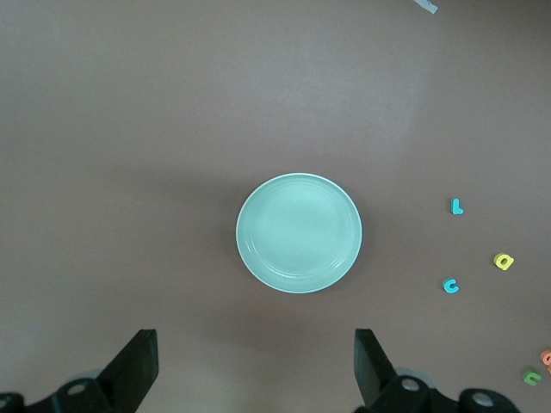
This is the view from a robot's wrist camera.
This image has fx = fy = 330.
Q1. Splitting the image down the middle, would the right piece hold more or less of the blue plus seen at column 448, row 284 than the left piece?
A1. more

Q2. If the blue plus were pushed sideways toward the image's middle, would it go left or right?
A2. left

